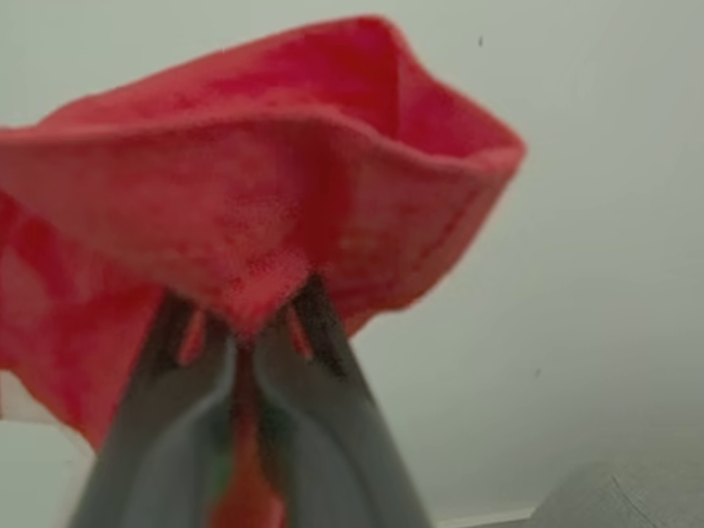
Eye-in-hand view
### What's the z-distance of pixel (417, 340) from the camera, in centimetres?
83.0 cm.

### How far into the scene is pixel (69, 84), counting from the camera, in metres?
0.584 m.

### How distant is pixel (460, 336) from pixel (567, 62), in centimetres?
28.4 cm.

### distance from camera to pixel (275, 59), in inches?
4.4 in.

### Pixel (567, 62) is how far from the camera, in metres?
0.766 m.

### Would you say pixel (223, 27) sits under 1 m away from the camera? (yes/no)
Yes.

